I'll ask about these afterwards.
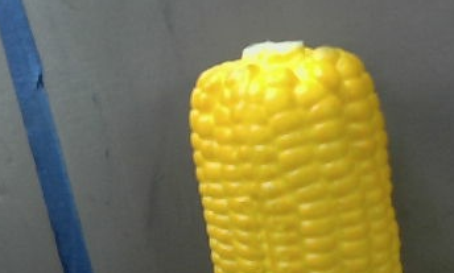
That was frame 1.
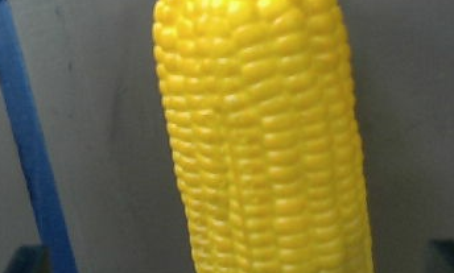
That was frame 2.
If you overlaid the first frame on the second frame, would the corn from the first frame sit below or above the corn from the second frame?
below
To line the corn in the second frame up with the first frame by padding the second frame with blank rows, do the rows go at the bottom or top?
top
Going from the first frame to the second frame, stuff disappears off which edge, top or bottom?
top
